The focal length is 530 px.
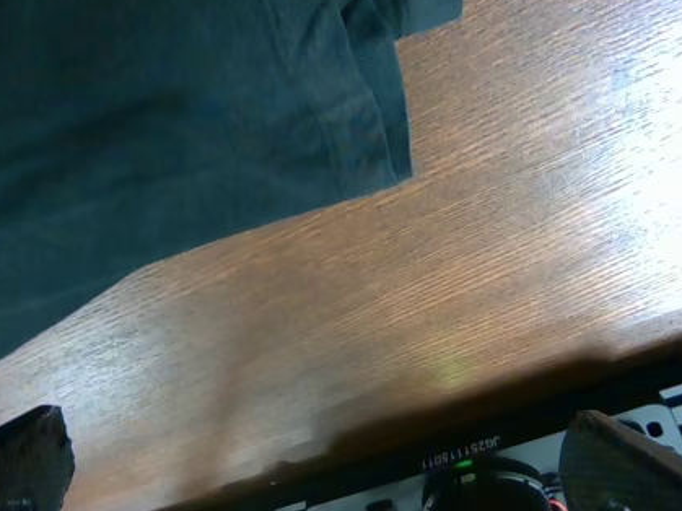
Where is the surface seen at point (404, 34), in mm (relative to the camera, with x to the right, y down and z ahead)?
(24, -84, 200)

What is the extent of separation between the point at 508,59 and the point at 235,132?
0.376 ft

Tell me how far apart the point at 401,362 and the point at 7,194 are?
0.21 metres

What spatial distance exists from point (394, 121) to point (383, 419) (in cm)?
17.4

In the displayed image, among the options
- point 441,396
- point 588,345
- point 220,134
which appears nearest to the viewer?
point 220,134

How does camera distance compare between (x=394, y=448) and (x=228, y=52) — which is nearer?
(x=228, y=52)

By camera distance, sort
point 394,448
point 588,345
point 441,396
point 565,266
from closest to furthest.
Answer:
point 565,266
point 588,345
point 441,396
point 394,448

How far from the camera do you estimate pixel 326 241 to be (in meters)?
0.25

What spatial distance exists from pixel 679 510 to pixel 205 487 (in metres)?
0.33

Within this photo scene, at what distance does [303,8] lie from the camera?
0.20m

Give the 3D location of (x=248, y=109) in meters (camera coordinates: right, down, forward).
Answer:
(-0.039, -0.062, 0.220)

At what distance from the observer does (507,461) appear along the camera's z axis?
0.891 feet

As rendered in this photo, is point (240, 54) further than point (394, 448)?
No

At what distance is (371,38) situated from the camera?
20.1cm

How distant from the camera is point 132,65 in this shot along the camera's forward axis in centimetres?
21.4

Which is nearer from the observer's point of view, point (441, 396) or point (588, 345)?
point (588, 345)

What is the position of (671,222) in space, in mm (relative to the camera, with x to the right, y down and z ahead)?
(144, -15, 235)

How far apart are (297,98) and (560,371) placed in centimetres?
19.3

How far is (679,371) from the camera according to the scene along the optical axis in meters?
0.26

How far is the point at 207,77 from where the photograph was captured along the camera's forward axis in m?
0.21

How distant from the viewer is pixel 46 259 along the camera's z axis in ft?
0.87

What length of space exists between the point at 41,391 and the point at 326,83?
0.846ft

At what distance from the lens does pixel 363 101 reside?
212 millimetres
